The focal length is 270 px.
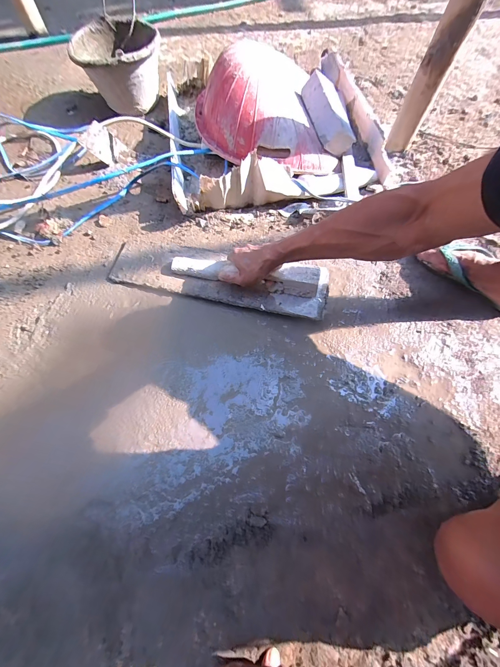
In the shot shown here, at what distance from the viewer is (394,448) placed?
48.4 cm

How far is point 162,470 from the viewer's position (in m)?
0.47

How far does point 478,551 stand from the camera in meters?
0.26

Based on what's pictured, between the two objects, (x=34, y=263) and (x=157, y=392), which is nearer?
(x=157, y=392)

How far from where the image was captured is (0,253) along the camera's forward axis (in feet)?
2.18

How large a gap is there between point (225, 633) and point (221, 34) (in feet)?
5.84

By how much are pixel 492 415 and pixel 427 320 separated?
205mm

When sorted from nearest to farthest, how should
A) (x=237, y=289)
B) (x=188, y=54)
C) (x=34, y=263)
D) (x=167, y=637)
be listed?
(x=167, y=637) → (x=237, y=289) → (x=34, y=263) → (x=188, y=54)

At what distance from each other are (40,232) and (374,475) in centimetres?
90.5

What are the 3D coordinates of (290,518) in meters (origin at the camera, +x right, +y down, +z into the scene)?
(0.065, 0.301, 0.445)

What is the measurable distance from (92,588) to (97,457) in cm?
18.2

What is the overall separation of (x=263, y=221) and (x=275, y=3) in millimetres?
1222

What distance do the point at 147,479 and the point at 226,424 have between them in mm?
158

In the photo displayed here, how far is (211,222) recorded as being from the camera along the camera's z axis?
0.70m

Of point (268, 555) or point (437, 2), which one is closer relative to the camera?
point (268, 555)

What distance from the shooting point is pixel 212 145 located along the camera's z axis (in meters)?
0.73

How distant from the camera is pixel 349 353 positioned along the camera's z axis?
1.800 ft

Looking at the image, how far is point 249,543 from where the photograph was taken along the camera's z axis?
1.424 feet

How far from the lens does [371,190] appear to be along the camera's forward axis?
2.384 ft

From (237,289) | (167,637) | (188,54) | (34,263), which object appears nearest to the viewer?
(167,637)

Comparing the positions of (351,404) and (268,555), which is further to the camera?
(351,404)

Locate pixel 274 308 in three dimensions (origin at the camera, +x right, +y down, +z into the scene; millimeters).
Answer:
(49, -52, 562)

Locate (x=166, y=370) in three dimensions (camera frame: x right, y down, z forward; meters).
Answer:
(-0.166, 0.074, 0.543)
